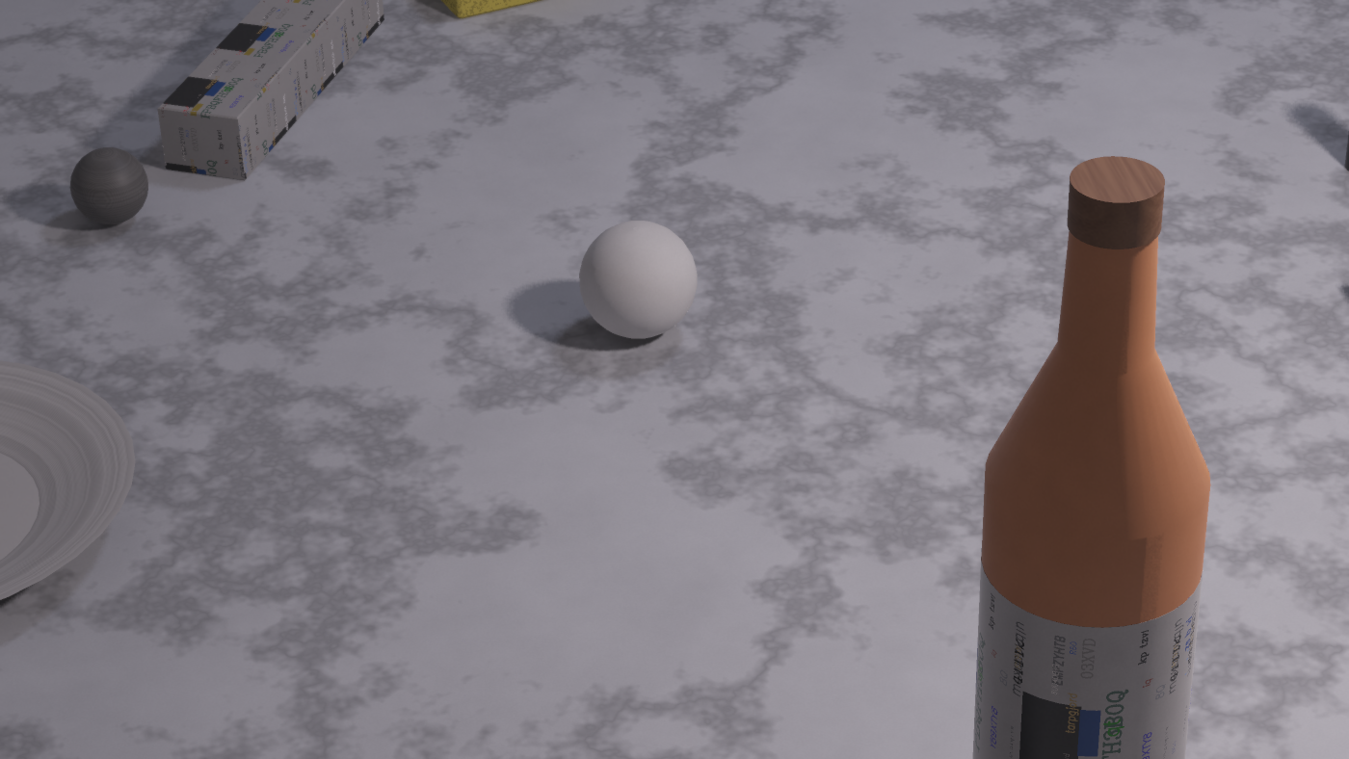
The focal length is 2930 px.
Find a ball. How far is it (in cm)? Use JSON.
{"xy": [109, 186], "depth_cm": 149.4}
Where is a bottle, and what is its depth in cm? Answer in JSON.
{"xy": [1095, 511], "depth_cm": 96.0}
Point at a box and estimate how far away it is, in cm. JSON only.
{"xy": [260, 83], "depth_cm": 156.6}
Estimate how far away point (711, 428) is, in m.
1.35
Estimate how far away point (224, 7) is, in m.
1.73
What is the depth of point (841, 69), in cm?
164.4
